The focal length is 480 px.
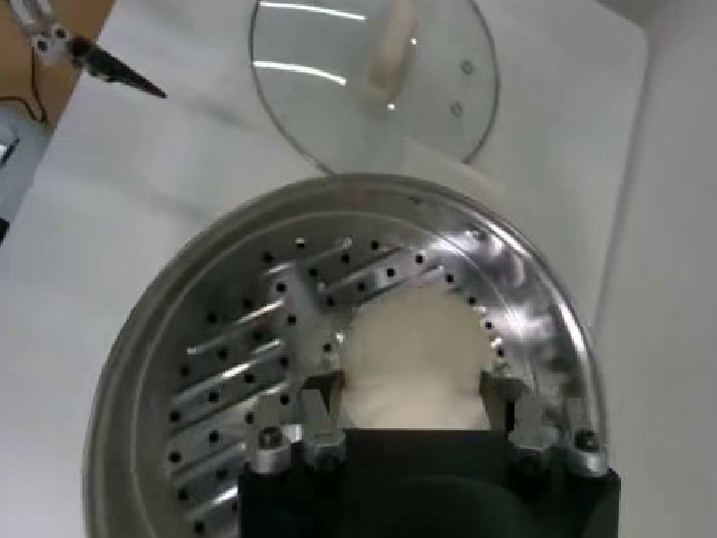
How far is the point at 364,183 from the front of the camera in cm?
29.3

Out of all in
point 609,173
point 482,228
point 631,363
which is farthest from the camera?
point 609,173

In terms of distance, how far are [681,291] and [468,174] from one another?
0.246 metres

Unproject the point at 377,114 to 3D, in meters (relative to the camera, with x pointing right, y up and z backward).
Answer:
(0.021, 0.164, -0.511)

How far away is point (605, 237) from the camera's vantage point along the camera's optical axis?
55.6 centimetres

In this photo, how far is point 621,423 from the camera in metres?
0.471

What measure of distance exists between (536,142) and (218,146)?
1.165 ft

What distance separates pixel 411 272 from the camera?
1.121 feet

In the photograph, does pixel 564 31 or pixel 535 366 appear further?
pixel 564 31

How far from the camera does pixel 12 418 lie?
412 millimetres

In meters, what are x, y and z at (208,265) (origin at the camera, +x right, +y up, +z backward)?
(-0.089, 0.002, -0.290)

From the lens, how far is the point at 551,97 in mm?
562

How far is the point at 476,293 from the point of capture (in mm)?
332

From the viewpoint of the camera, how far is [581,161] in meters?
0.561

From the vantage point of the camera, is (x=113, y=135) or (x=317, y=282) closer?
(x=317, y=282)

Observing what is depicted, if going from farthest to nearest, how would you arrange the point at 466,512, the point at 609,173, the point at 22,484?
1. the point at 609,173
2. the point at 22,484
3. the point at 466,512

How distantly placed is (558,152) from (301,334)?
403 mm

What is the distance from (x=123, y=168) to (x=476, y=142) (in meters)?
0.361

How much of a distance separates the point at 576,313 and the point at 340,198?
0.542 feet

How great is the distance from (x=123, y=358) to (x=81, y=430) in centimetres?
23.6

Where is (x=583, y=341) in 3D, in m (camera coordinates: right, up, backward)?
(0.140, -0.045, -0.289)

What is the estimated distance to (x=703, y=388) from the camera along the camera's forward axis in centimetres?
39.8
